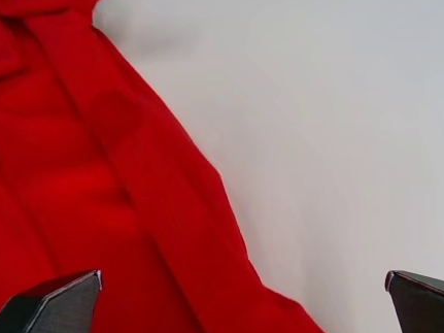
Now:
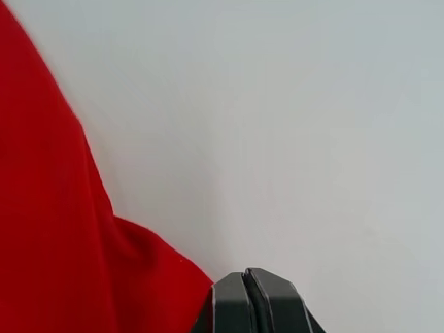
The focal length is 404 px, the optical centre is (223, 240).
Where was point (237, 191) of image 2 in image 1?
[379, 268]
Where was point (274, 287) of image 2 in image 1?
on the gripper
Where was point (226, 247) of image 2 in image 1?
[372, 325]
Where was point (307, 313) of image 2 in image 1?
on the gripper
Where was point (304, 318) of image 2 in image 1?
on the gripper
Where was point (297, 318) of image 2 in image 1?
on the gripper
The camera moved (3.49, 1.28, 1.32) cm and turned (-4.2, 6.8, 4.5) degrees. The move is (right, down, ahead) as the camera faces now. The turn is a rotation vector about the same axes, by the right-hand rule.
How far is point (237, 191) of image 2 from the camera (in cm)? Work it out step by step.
In image 1: (379, 268)
Lens distortion: small
Without the rotation = (379, 268) rotated by (4.2, -6.8, -4.5) degrees = (326, 228)
Shift in x = 326 - 237 = 89 px
Pixels from centre = 326 - 223 = 103 px
Depth = (focal length · move right - pixels from centre · move ahead) / shift = (404 · 3.49 - 103 · 1.32) / 89 = (1409.96 - 135.96) / 89 = 1274 / 89 = 14.3 cm
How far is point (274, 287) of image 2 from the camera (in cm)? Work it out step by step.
In image 1: it moves with the camera, so can't triangulate
Depth by eye ≈ 7.6 cm
